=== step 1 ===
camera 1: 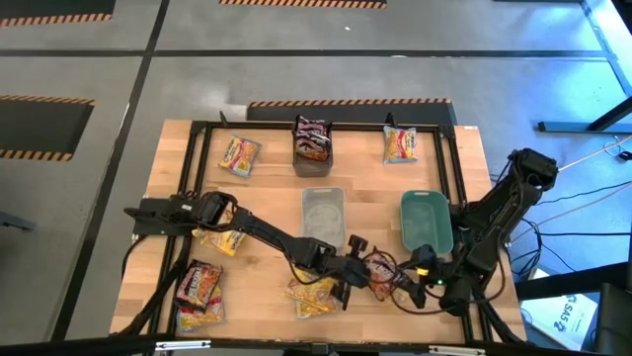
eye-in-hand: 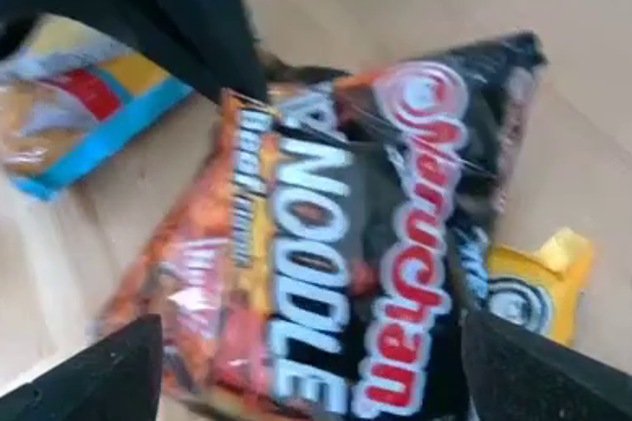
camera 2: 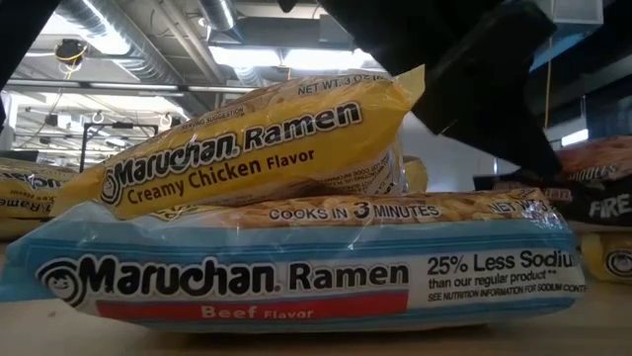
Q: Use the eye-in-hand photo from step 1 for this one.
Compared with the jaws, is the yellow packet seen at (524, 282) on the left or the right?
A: right
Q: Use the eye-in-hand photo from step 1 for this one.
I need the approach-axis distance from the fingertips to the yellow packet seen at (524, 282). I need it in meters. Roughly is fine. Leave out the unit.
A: 0.05
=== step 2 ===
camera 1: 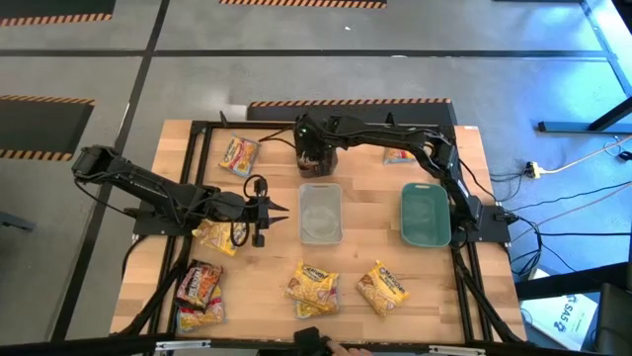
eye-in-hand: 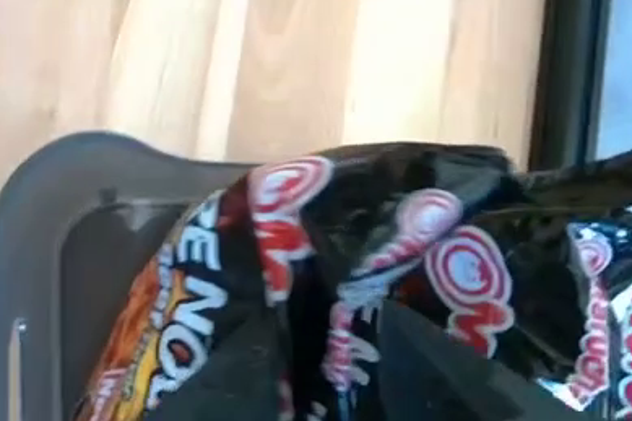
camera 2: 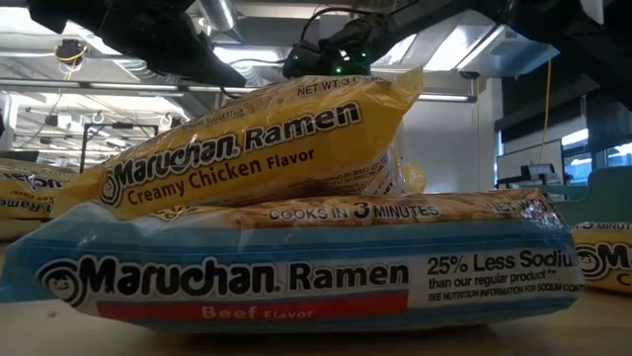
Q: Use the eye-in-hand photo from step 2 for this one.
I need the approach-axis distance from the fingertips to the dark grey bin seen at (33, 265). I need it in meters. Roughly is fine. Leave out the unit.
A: 0.06
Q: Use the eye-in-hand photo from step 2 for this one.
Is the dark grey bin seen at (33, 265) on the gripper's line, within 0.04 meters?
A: No
